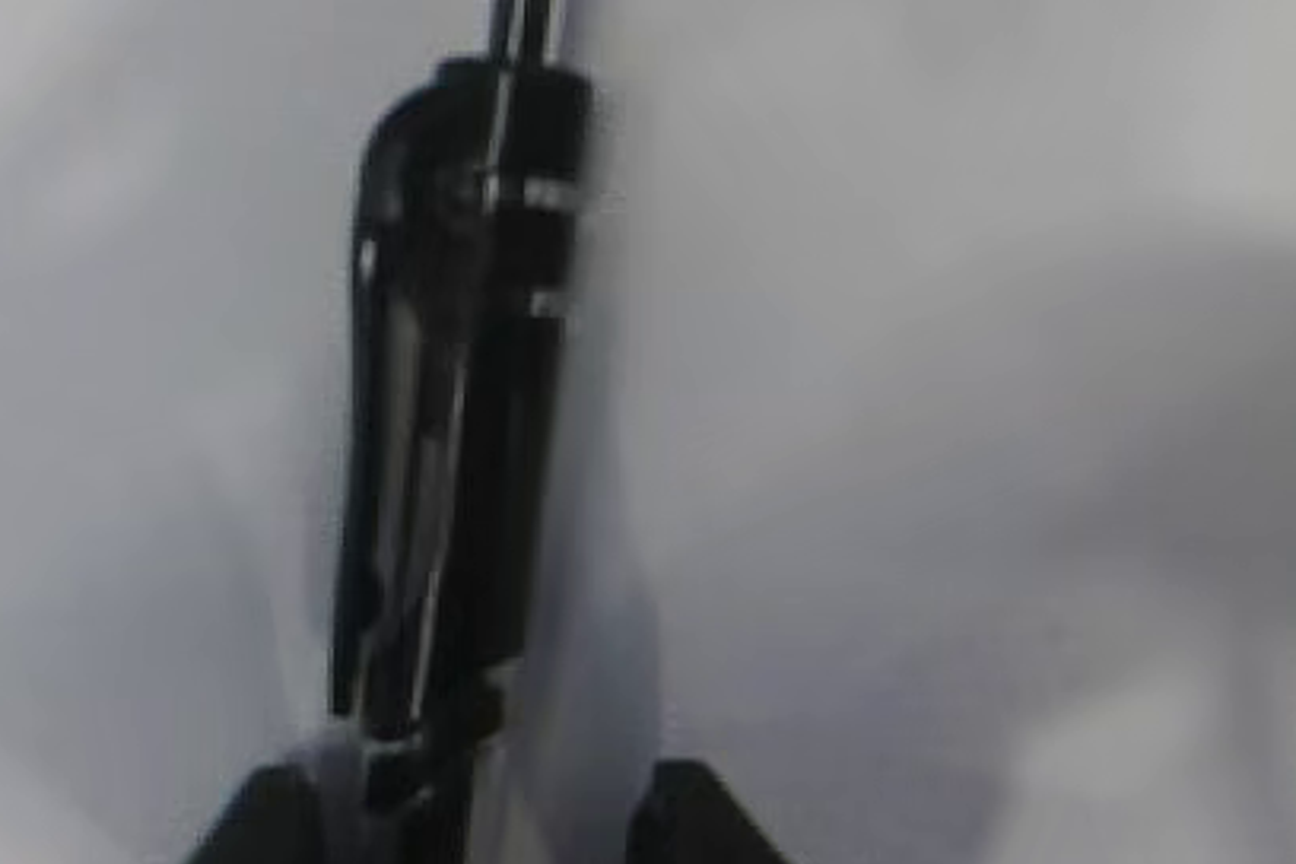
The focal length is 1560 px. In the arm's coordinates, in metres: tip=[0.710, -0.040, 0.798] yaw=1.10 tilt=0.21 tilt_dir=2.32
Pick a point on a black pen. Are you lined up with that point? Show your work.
Black pen: pixel (459, 547)
Spot straight below the gripper: (464, 812)
Offset right in the image ≈ 0.000 m
Offset up in the image ≈ 0.022 m
Image right, in the arm's axes = (cos(yaw), sin(yaw)) = (cos(1.10), sin(1.10)) = (0.454, 0.891)
Image up, in the arm's axes = (-sin(yaw), cos(yaw)) = (-0.891, 0.454)
Move = offset right * image right + offset up * image up = 0.000 * (0.454, 0.891) + 0.022 * (-0.891, 0.454) = (-0.020, 0.010) m
Target = tip + move = (0.710, -0.040) + (-0.020, 0.010) = (0.690, -0.030) m
Length of the move = sqrt((-0.020)^2 + 0.010^2) = 0.022 m
Lined up (within 0.02 m)? 0.022 >= 0.02, so no
